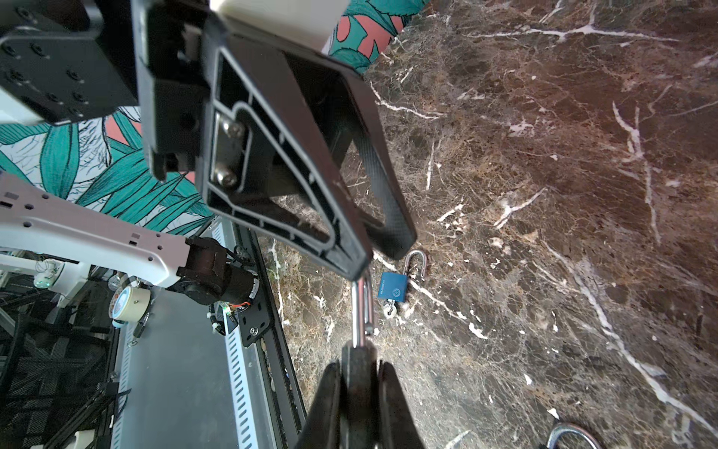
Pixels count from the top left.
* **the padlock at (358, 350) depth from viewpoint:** 8.3 centimetres
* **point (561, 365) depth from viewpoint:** 23.7 centimetres
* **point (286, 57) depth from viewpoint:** 9.5 centimetres
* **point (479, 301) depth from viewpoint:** 29.3 centimetres
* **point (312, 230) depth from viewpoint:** 9.7 centimetres
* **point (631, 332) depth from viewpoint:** 22.2 centimetres
